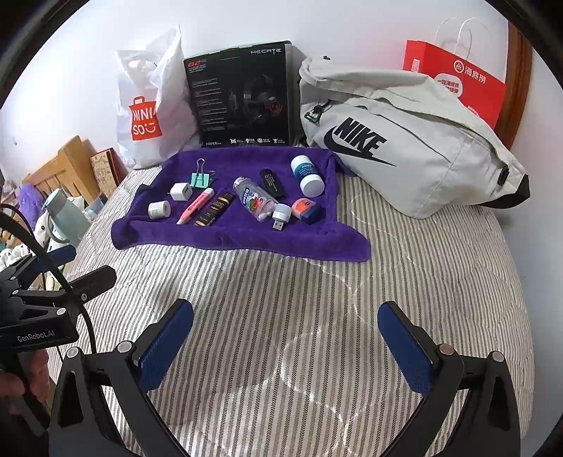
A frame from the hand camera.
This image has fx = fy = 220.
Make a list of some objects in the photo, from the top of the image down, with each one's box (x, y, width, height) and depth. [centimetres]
white plastic bag: [116, 27, 80, 142], 32.7 cm
black headset box: [184, 41, 109, 106], 35.1 cm
white Nike bag: [299, 58, 230, 160], 23.9 cm
purple towel: [112, 147, 259, 114], 30.8 cm
white pill bottle: [291, 155, 34, 43], 31.1 cm
teal binder clip: [190, 158, 25, 31], 35.8 cm
clear plastic bottle: [233, 177, 45, 45], 28.5 cm
white power adapter: [170, 183, 23, 18], 32.6 cm
white tape roll: [148, 201, 23, 19], 30.5 cm

